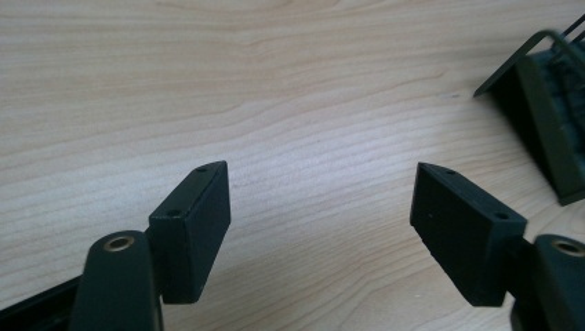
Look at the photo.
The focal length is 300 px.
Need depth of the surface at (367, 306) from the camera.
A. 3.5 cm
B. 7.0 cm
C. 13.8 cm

C

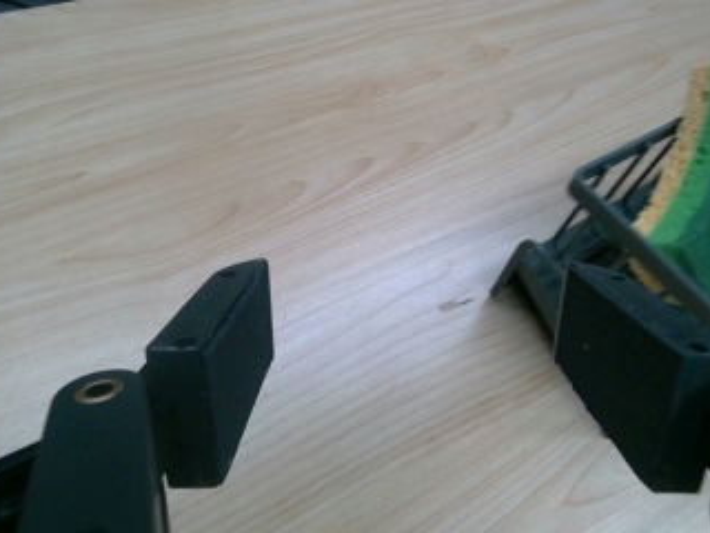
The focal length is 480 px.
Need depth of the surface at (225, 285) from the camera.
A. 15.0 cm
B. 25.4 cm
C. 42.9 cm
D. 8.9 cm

D

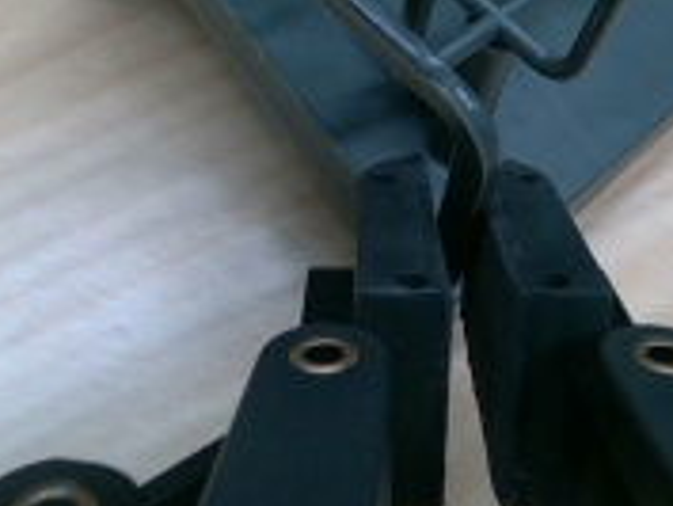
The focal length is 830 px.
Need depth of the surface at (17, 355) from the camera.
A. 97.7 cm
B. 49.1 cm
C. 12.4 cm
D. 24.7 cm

C

